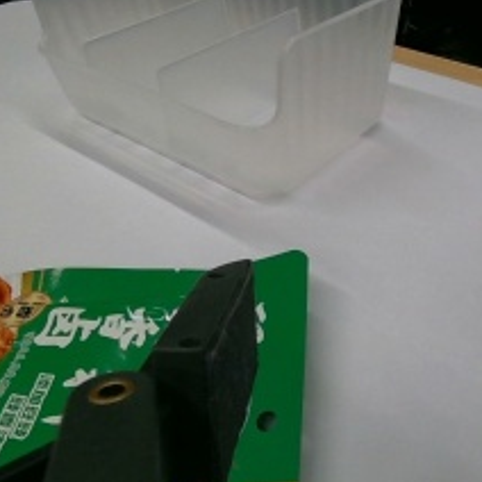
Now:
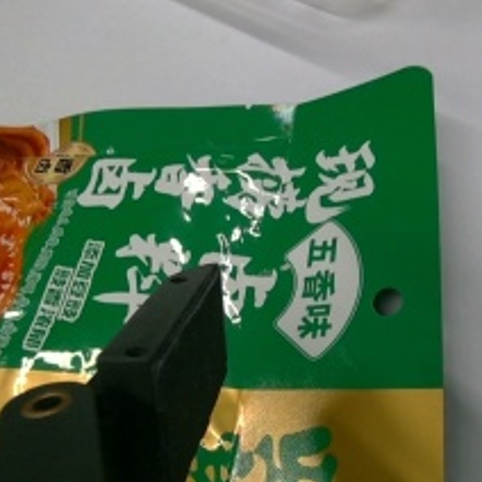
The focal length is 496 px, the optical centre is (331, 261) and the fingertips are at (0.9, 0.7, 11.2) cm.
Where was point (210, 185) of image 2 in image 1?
[143, 331]
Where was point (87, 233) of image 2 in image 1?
[40, 367]
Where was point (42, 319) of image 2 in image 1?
out of view
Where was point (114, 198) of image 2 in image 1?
[65, 340]
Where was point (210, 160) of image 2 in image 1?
[144, 311]
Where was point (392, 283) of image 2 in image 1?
[270, 407]
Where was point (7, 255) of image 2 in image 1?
out of view
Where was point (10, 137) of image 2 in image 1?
out of view
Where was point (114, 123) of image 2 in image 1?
[69, 279]
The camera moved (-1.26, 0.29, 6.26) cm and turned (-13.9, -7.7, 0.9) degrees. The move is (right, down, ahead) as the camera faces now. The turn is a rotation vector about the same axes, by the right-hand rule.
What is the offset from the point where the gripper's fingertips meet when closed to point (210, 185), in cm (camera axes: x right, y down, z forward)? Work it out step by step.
In image 1: (143, 331)
Lens distortion: small
Without the rotation = (143, 331) rotated by (13.9, 7.7, -0.9) degrees = (217, 212)
Disparity in y = 212 - 185 = 27 px
Pixels from centre = 212 - 261 = -49 px
Depth = (focal length · move down - pixels from centre · move ahead) / disparity = (496 · 0.29 - (-49) · 6.26) / 27 = (143.84 - (-306.74)) / 27 = 450.58 / 27 = 16.7 cm
Right of the camera = (x - centre x) · depth / focal length = (210 - 331) · 16.7 / 496 = -4.1 cm
Down from the camera = (y - centre y) · depth / focal length = (185 - 261) · 16.7 / 496 = -2.6 cm
Offset = (right, down, depth) - fingertips = (-4.1, -2.6, 16.7) - (0.9, 0.7, 11.2) = (-5.0, -3.3, 5.5) cm
If I closed now, would that point be between the fingertips? no
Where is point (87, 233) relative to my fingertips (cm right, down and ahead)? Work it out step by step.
In image 1: (40, 367)
Lens distortion: small
Without the rotation = (40, 367) rotated by (13.9, 7.7, -0.9) degrees = (129, 246)
Disparity in x = 129 - 87 = 42 px
Pixels from centre = 129 - 331 = -202 px
Depth = (focal length · move right - pixels from centre · move ahead) / disparity = (496 · (-1.26) - (-202) · 6.26) / 42 = (-624.96 - (-1264.52)) / 42 = 639.56 / 42 = 15.2 cm
Right of the camera = (x - centre x) · depth / focal length = (87 - 331) · 15.2 / 496 = -7.5 cm
Down from the camera = (y - centre y) · depth / focal length = (233 - 261) · 15.2 / 496 = -0.9 cm
Offset = (right, down, depth) - fingertips = (-7.5, -0.9, 15.2) - (0.9, 0.7, 11.2) = (-8.4, -1.6, 4.0) cm
If I closed now, would that point be between the fingertips? no
